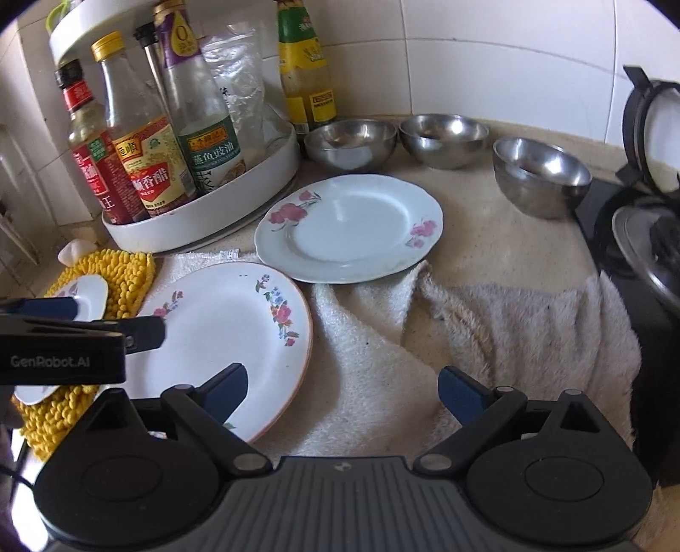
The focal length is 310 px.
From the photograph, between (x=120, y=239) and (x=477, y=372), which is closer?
(x=477, y=372)

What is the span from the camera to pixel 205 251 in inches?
12.56

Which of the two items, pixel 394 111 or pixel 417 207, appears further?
pixel 394 111

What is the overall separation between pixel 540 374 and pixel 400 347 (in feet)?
0.309

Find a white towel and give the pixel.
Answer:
[489, 331]

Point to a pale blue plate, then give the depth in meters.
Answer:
(351, 226), 0.291 meters

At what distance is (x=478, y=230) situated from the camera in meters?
0.276

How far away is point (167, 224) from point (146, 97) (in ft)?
0.439

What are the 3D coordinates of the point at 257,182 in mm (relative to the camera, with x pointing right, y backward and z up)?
(-87, -312, 117)

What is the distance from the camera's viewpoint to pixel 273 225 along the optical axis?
0.980ft

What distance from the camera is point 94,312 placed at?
248 millimetres

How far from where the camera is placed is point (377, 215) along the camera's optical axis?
0.974ft

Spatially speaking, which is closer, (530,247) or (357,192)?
(530,247)

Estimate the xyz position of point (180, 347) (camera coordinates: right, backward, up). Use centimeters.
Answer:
(-12.4, -22.5, -4.1)

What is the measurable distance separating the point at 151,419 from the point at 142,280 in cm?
25.3

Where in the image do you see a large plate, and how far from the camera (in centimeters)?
(225, 336), 22.3 centimeters

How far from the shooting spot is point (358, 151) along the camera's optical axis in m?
0.327

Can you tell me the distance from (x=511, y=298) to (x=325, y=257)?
15.2cm

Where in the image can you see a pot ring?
(645, 140)

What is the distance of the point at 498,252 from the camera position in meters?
0.252

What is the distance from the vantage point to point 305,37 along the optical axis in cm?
30.3
